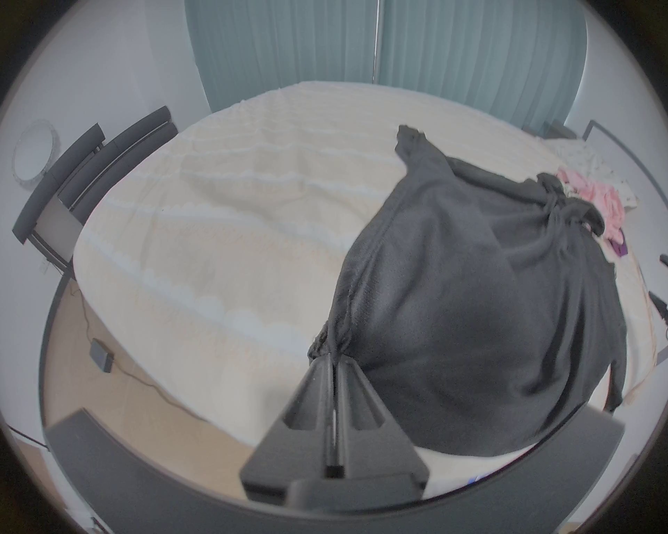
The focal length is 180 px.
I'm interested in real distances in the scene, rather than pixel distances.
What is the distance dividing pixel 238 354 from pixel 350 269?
3.38 inches

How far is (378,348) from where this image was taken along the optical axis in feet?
0.304

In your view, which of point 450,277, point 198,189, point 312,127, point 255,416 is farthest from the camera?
point 312,127

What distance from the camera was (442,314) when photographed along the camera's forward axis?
0.097 m

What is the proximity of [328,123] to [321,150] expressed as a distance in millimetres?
125

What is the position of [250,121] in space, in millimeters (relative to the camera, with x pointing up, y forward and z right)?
(343, 330, -194)

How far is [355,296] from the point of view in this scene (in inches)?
4.14

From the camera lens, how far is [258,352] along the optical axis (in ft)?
0.313

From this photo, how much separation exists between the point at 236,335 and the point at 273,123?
0.397 meters

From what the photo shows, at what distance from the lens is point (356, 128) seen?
0.265 metres

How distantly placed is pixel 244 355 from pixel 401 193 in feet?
0.572

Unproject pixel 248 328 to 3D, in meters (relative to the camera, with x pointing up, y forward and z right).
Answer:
(-0.038, 0.102, -0.052)

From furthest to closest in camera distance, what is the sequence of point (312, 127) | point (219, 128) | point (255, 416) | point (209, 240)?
point (219, 128) > point (312, 127) > point (209, 240) > point (255, 416)

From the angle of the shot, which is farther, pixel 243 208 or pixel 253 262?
pixel 243 208

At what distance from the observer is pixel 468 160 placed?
22.4 cm

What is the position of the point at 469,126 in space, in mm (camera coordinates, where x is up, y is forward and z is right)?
(428, 374, 416)

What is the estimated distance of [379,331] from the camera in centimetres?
9.6

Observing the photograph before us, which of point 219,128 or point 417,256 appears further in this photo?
point 219,128

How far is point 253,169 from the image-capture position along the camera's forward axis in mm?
193

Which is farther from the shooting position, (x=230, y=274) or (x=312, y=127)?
(x=312, y=127)

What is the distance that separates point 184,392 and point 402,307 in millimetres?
158

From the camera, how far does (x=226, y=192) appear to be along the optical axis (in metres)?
0.171

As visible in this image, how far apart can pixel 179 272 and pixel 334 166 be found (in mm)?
190
